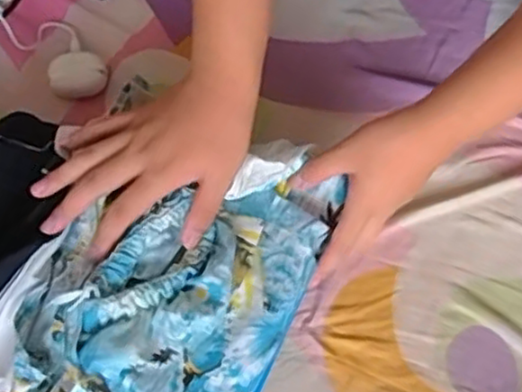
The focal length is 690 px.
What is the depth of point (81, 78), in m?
0.695
